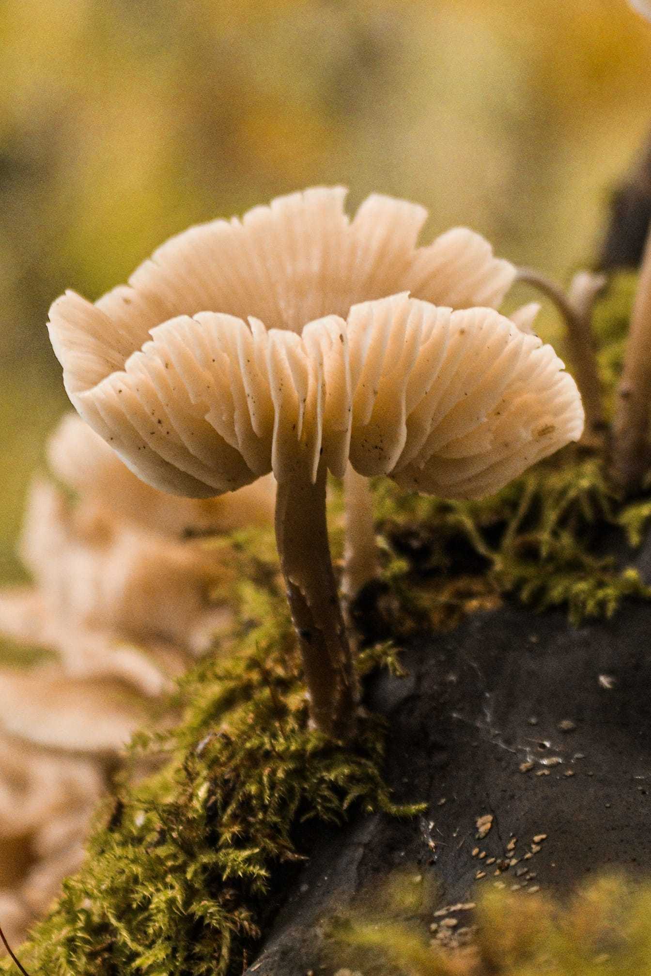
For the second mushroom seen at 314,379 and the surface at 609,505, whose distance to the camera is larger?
The surface at 609,505.
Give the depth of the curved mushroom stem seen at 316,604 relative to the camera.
Approx. 8.6cm.
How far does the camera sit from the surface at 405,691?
Approx. 9.3cm.
